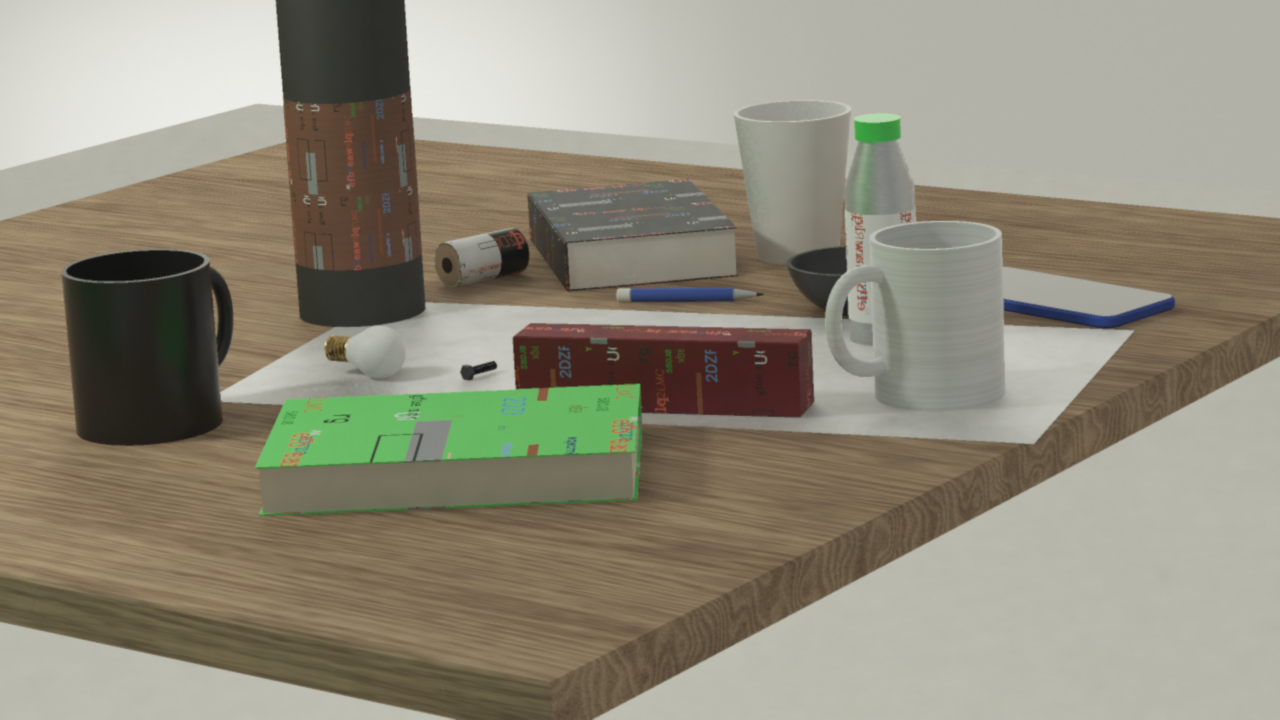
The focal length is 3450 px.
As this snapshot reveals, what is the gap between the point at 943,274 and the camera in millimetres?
2057

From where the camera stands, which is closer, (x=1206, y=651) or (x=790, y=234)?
(x=790, y=234)

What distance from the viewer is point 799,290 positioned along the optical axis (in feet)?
7.651

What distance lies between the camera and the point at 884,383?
2.095 metres

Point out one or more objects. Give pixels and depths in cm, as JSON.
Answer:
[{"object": "phone", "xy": [1079, 299], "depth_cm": 229.9}, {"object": "book", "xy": [631, 235], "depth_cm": 243.1}]

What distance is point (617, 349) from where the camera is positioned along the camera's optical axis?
6.893ft

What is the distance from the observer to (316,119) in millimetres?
2327

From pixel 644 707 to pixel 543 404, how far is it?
2.270 meters

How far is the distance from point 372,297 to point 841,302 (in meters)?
0.418

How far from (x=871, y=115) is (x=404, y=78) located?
1.089 ft

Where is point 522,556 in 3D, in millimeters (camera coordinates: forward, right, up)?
(1842, -63, -105)

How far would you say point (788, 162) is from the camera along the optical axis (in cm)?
244.8

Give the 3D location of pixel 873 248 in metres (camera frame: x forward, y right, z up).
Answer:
(2.082, 0.141, 0.067)

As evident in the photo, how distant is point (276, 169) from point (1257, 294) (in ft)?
3.097

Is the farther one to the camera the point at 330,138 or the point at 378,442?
the point at 330,138

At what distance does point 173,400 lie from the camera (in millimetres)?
2094

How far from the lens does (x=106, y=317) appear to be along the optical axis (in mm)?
2077

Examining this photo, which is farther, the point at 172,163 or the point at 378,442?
the point at 172,163
